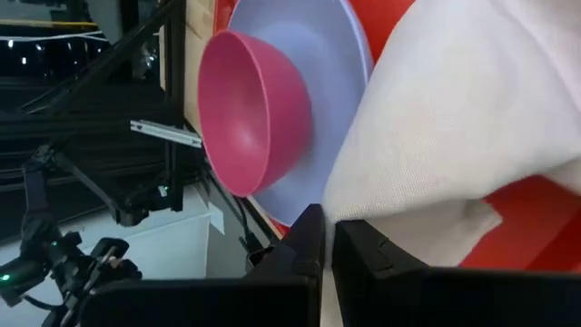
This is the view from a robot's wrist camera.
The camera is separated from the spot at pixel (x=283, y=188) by 35.5 cm.
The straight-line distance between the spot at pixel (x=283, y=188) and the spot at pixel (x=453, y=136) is 25.4 cm.
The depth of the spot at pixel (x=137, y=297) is 3.5 cm.
